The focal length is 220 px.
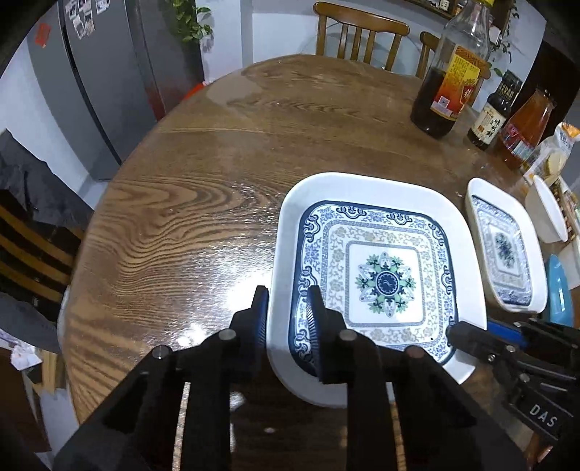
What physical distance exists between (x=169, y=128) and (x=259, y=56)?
3.885 feet

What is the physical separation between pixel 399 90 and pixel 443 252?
328 millimetres

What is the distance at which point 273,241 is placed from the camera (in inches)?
5.83

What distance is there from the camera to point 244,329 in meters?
0.084

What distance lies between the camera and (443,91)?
17.3 cm

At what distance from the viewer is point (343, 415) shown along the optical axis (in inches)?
3.82

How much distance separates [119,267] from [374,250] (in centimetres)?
18.7

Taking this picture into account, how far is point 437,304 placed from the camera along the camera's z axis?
4.99 inches

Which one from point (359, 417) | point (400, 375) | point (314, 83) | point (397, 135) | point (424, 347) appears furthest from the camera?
point (314, 83)

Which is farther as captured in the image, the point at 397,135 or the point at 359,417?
the point at 397,135

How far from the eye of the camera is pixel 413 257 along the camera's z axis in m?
0.143

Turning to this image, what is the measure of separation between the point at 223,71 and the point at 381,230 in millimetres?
1252

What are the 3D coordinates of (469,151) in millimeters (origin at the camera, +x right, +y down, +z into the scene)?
(270, -130, 237)

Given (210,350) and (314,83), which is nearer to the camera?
(210,350)

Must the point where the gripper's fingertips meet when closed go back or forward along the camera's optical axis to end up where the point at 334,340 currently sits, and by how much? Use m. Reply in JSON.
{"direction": "back", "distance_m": 0.052}

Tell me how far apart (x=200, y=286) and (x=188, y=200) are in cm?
7.1

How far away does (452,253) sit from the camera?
142 millimetres

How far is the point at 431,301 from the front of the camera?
0.128m

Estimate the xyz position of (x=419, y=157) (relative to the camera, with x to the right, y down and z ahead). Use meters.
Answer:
(0.144, -0.090, 0.207)

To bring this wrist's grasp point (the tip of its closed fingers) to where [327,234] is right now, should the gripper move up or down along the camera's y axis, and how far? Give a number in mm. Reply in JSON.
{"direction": "up", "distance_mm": 37}

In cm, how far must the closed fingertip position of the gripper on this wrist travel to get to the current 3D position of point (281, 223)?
4.4

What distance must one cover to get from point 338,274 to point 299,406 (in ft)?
0.279

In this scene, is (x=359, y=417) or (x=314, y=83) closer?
(x=359, y=417)

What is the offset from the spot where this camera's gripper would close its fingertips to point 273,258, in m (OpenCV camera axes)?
(-0.011, -0.021, 0.012)

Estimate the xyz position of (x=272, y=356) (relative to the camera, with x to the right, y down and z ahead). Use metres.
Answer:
(-0.010, 0.064, 0.107)

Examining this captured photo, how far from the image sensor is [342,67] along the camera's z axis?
325 mm

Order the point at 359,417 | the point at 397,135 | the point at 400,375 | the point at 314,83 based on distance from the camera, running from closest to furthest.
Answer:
the point at 359,417, the point at 400,375, the point at 397,135, the point at 314,83
